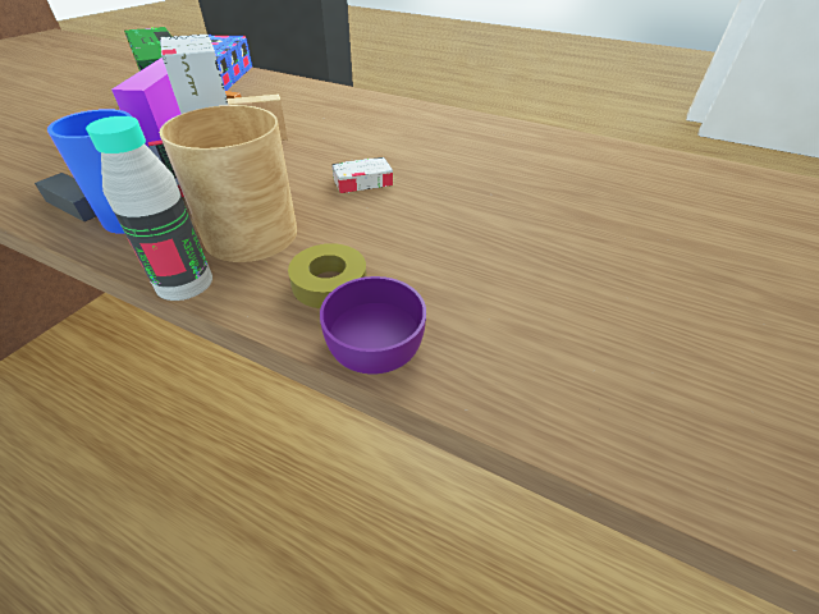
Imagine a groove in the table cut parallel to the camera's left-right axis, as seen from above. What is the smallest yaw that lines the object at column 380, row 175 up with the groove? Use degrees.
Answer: 20
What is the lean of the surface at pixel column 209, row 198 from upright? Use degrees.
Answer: 1
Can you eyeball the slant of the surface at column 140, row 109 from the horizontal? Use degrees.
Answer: 90
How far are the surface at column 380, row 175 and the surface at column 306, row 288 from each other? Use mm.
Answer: 208
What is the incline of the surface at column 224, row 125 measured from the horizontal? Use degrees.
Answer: 90
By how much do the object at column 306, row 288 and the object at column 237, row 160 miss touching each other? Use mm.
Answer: 36
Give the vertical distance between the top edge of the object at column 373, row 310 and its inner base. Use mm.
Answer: 25
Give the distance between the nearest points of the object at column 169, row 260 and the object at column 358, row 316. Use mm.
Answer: 120
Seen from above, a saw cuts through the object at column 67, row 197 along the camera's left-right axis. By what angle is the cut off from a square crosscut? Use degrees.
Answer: 60
